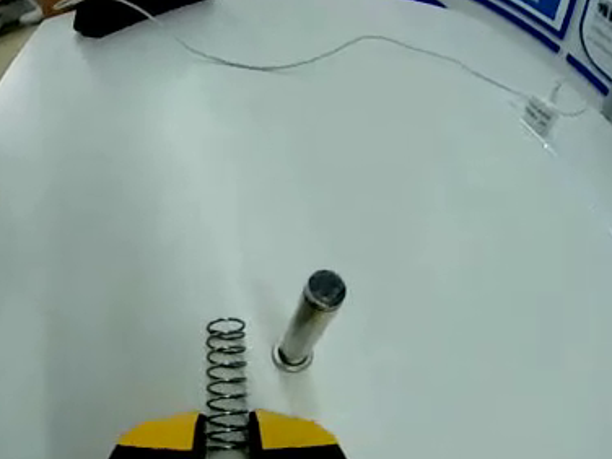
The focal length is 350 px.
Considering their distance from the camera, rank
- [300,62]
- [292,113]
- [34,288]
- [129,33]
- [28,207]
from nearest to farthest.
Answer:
[34,288] < [28,207] < [292,113] < [300,62] < [129,33]

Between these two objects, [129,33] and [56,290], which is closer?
[56,290]

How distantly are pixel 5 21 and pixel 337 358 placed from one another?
4.781 meters

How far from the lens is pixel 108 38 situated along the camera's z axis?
0.325 m

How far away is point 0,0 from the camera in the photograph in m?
2.092

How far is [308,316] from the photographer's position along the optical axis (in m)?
0.092

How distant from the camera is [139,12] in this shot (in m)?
0.358

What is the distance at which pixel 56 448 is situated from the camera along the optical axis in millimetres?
87

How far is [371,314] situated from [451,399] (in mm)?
56

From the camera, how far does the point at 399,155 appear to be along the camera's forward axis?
0.234 m

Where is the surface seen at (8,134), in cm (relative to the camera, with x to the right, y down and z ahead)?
(-23.6, -8.6, 19.5)

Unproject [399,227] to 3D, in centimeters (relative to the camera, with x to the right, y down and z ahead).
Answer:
(5.3, -0.2, 19.0)

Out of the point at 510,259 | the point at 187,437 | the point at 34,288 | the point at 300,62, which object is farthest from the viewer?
the point at 300,62

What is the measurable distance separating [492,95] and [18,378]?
20.00 inches

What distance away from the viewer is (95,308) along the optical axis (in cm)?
12.8

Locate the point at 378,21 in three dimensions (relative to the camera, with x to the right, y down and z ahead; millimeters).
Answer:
(132, -325, 468)

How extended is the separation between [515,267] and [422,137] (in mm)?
122

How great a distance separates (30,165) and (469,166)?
1.055 ft

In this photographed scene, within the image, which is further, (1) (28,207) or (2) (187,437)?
(1) (28,207)

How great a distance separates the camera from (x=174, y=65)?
0.913 ft

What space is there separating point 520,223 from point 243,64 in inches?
10.55

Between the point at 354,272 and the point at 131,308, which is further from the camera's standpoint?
the point at 354,272

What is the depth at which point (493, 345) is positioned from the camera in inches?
6.05
